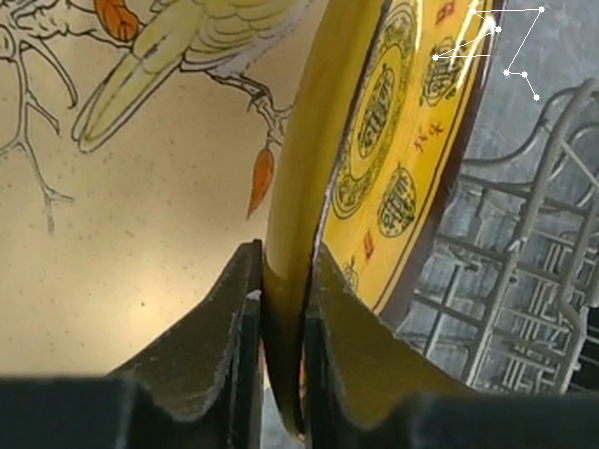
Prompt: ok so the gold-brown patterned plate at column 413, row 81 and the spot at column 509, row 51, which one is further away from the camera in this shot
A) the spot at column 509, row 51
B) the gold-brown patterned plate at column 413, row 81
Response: A)

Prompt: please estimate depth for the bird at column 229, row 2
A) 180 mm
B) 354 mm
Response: A)

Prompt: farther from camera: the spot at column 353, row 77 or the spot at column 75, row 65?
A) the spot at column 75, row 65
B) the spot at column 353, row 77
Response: A)

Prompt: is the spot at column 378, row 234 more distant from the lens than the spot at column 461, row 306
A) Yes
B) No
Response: B)

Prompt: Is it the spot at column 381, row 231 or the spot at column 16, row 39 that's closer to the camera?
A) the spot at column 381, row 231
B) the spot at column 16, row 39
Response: B)

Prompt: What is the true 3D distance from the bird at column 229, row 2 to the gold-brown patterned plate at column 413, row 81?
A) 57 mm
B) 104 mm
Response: A)

